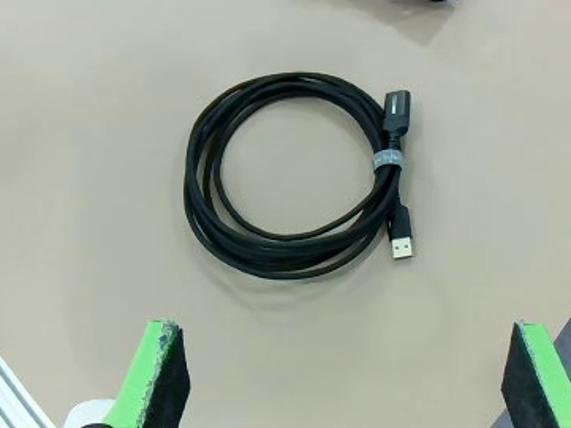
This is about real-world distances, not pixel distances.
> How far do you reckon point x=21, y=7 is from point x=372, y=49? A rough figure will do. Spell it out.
three hundred sixty-three millimetres
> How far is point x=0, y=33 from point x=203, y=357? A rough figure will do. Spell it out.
three hundred ninety-three millimetres
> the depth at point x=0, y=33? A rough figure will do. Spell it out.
five hundred ten millimetres
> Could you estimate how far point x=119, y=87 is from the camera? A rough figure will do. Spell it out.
four hundred forty-nine millimetres
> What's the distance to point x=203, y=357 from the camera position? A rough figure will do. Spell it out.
three hundred fifty-six millimetres
